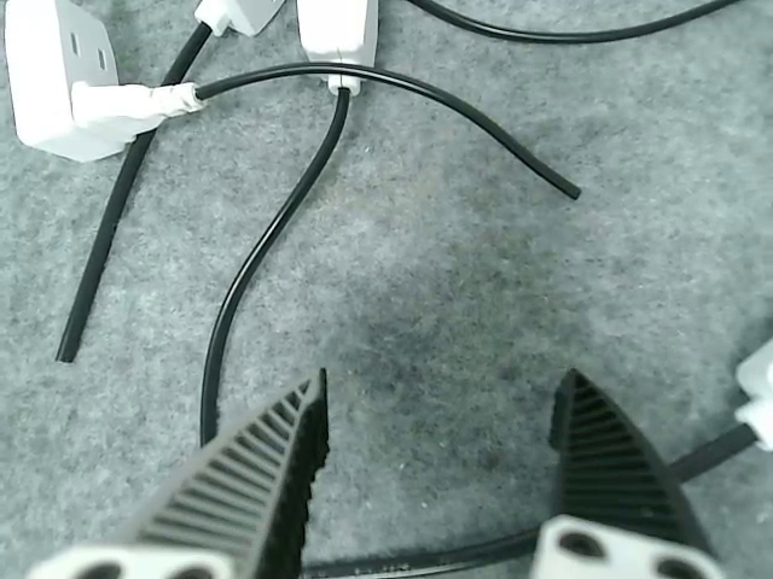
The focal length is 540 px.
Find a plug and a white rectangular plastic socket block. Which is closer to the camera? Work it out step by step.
Plug: at (248, 17), depth ≈ 19.4 cm
White rectangular plastic socket block: at (57, 45), depth ≈ 17.0 cm
Depths: 17.0 < 19.4
Closer: white rectangular plastic socket block
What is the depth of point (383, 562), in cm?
15.1
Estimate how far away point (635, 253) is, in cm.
16.3
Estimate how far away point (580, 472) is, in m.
0.092
